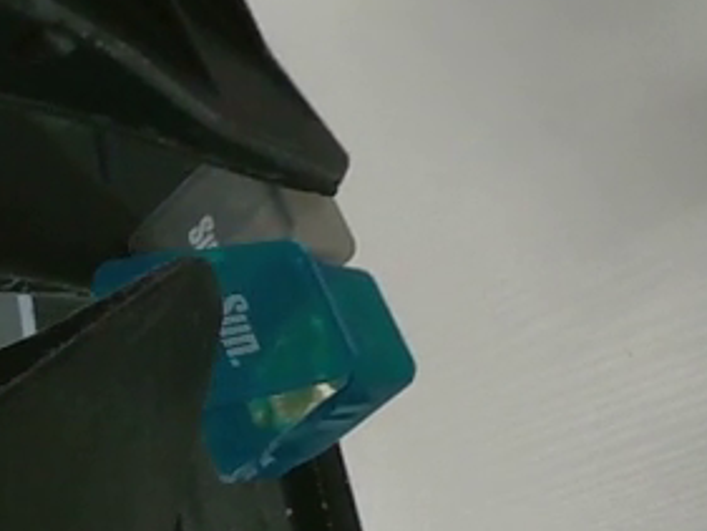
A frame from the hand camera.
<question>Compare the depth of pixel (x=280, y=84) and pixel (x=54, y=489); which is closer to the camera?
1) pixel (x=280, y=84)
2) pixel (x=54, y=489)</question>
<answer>2</answer>
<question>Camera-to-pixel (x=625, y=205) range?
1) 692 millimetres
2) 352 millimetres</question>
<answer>2</answer>
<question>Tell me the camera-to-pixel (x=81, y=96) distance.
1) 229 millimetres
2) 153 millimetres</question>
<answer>2</answer>
